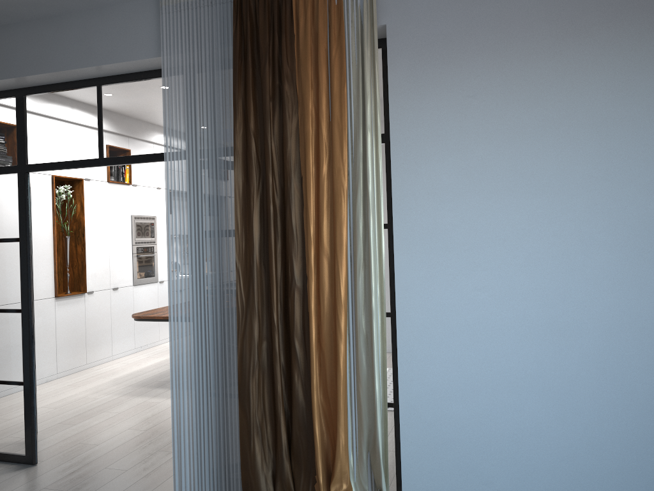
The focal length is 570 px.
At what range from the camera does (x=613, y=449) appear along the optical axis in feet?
8.98

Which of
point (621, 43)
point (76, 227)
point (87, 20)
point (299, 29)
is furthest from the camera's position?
point (76, 227)

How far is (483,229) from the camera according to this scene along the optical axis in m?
2.92

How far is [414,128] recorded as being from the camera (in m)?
3.02

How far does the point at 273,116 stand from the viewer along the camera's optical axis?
3168 mm

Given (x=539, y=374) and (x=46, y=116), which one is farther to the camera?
(x=46, y=116)

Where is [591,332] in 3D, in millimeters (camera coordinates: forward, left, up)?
(2768, -1291, -496)

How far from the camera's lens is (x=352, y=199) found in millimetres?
3066

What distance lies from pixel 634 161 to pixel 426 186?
3.25ft

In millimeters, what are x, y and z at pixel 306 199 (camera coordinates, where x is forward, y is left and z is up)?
(3128, 115, 170)

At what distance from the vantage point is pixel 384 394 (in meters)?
3.01

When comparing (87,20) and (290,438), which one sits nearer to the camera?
(290,438)

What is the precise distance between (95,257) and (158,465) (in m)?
4.02

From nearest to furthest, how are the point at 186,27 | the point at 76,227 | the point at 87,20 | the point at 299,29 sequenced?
the point at 299,29 → the point at 186,27 → the point at 87,20 → the point at 76,227

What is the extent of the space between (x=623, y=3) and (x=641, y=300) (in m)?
1.43

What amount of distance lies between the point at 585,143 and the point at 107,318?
6517 mm

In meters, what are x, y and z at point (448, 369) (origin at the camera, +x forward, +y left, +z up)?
(2.97, -0.64, -0.73)

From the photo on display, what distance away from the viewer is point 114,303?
7.65 metres

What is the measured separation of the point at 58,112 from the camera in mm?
3988

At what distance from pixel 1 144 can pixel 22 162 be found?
24cm

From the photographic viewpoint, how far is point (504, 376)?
2.89 meters

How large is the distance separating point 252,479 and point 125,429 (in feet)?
7.18
